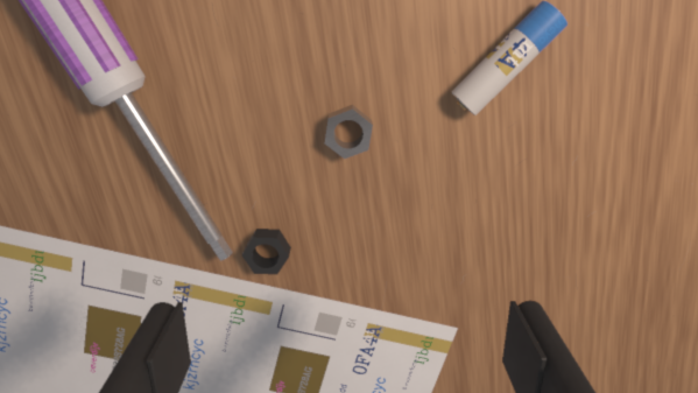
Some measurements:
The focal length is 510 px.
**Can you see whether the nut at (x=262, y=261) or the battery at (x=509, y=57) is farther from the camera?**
The nut

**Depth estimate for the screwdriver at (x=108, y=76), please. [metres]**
0.194 metres

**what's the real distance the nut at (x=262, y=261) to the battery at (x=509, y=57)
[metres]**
0.144 metres

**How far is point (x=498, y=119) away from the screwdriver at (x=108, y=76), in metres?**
0.162 metres

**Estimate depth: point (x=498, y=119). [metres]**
0.226 metres

